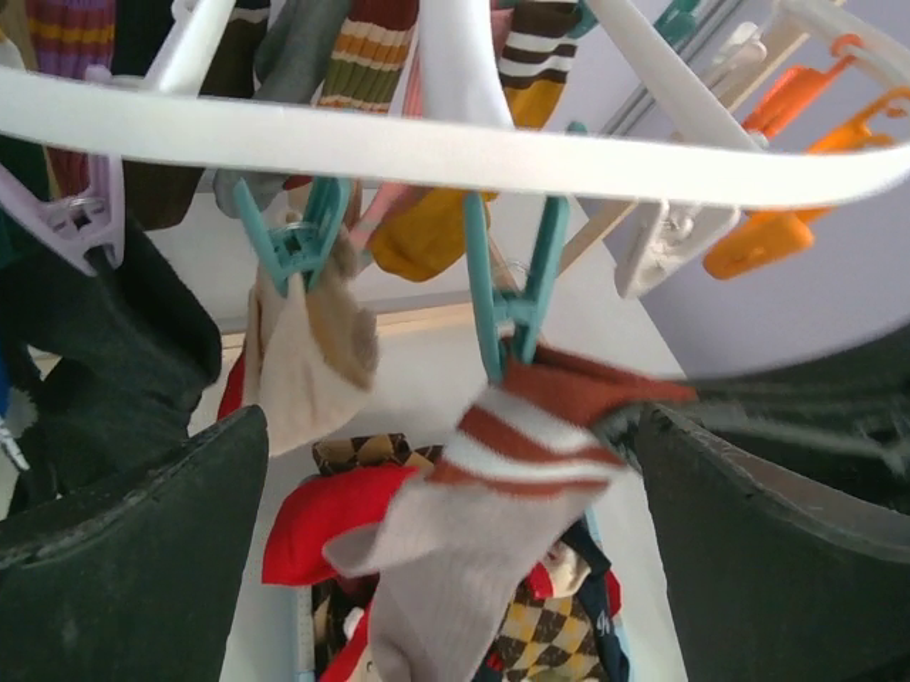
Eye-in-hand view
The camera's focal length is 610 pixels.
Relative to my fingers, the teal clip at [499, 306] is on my right.
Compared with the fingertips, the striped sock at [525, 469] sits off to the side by 2 cm right.
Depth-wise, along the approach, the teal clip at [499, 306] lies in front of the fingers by 4 cm.
